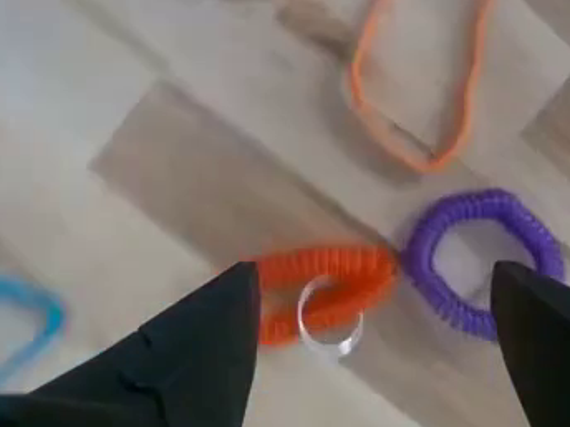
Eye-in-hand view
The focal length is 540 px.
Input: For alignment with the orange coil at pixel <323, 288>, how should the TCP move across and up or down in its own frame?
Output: Left by 1.5 centimeters; down by 3.7 centimeters
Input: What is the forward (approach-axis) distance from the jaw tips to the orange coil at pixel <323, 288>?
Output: 5.8 centimeters
